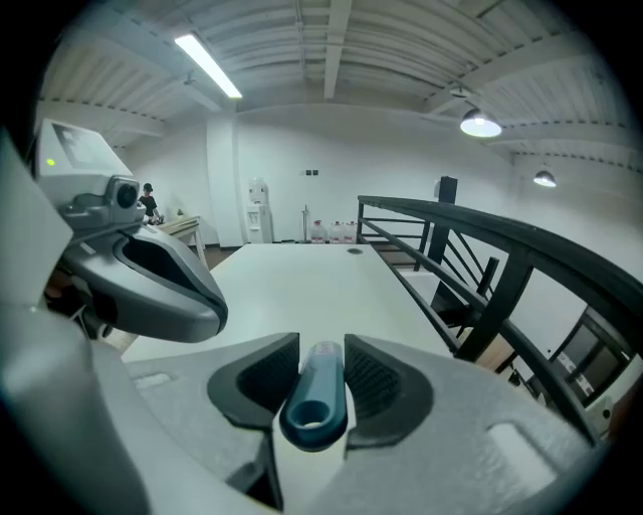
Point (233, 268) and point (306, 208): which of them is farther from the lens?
Point (306, 208).
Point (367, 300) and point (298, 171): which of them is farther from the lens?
Point (298, 171).
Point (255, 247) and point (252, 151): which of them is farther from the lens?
Point (252, 151).
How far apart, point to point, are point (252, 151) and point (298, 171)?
Roughly 0.93 meters.
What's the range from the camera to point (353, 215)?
Roughly 2.79 meters.
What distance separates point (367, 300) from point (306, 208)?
Roughly 2.60 meters.
